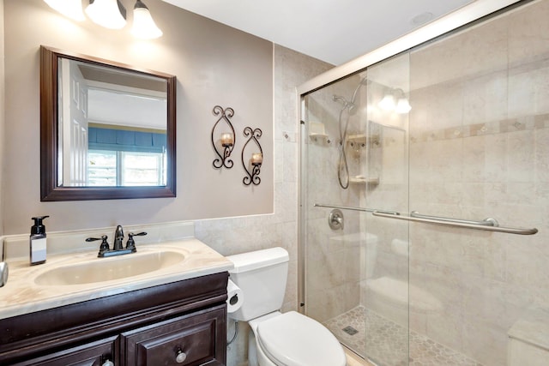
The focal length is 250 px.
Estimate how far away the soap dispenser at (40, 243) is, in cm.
101.5
